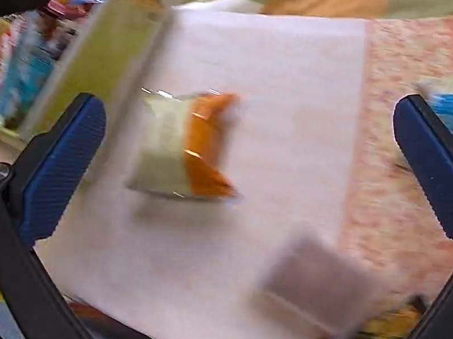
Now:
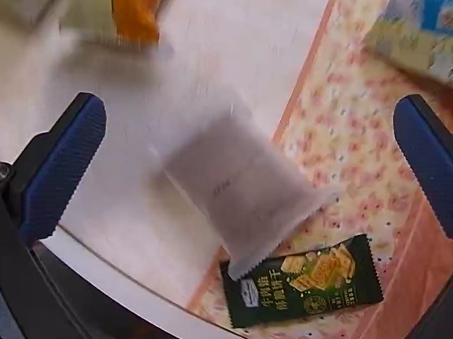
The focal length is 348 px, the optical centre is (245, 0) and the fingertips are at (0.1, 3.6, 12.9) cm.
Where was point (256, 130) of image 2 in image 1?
[326, 244]
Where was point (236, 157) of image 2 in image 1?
[320, 267]
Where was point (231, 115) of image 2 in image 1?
[310, 241]
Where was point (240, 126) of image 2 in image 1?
[316, 245]
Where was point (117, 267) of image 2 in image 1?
out of view
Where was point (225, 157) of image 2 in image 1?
[315, 271]
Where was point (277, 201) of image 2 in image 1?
[358, 290]
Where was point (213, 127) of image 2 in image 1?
[298, 250]
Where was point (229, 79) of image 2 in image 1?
[295, 211]
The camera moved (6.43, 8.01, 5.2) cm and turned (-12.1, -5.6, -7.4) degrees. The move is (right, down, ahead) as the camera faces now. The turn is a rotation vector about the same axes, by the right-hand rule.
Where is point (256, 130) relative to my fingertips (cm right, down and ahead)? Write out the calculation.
Match in image 1: (326, 244)
Lens distortion: too large to triangulate
Estimated depth ≈ 20.7 cm
Right of the camera ≈ 0.7 cm
Down from the camera ≈ 8.1 cm
From the fingertips = (right, down, depth) − fingertips = (0.7, 8.1, 20.7) − (0.1, 3.6, 12.9) = (0.6, 4.5, 7.8) cm
Between the fingers? no
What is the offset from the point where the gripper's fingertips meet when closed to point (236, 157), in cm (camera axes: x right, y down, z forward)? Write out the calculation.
Match in image 1: (320, 267)
Lens distortion: too large to triangulate
Estimated depth ≈ 19.1 cm
Right of the camera ≈ -0.5 cm
Down from the camera ≈ 9.3 cm
From the fingertips = (right, down, depth) − fingertips = (-0.5, 9.3, 19.1) − (0.1, 3.6, 12.9) = (-0.6, 5.7, 6.2) cm
Between the fingers? no
